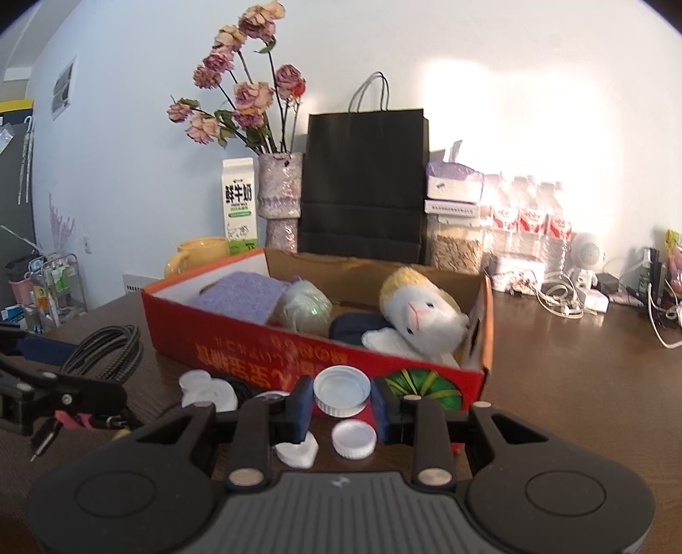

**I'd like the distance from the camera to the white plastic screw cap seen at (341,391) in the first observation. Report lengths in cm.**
About 14.0 cm from the camera.

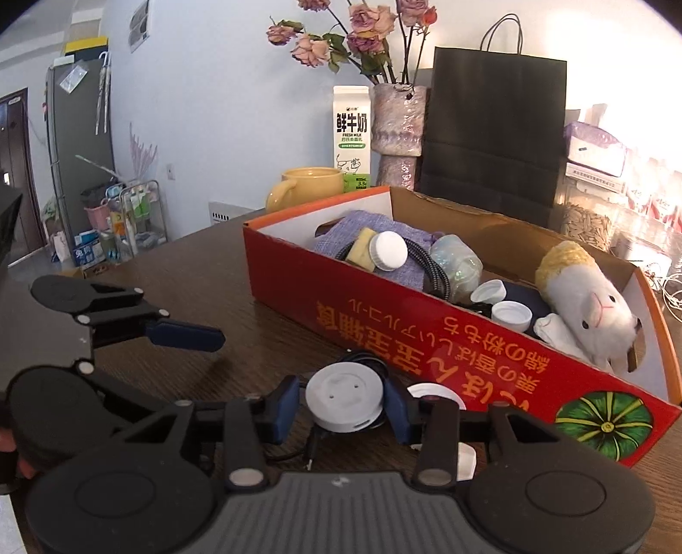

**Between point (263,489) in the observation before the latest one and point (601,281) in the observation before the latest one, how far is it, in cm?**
About 73.6 cm, straight-line.

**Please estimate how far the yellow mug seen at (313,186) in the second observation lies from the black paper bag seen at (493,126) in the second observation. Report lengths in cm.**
approx 32.7 cm

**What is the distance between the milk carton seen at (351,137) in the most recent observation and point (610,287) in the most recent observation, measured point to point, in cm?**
Close to 52.3 cm.

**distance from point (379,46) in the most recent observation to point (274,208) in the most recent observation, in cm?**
Straight line: 35.6 cm.

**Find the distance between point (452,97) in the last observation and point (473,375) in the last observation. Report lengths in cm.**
My estimate is 52.1 cm.

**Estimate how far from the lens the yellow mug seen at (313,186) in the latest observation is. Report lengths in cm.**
It's about 44.1 cm away.

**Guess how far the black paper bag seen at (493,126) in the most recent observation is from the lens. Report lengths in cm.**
Close to 46.4 cm.

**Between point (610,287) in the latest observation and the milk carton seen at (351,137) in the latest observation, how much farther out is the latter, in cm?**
Something like 41.1 cm.

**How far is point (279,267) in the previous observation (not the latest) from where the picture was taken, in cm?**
48.0 cm from the camera.

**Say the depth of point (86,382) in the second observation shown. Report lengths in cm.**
Roughly 9.6 cm from the viewpoint.

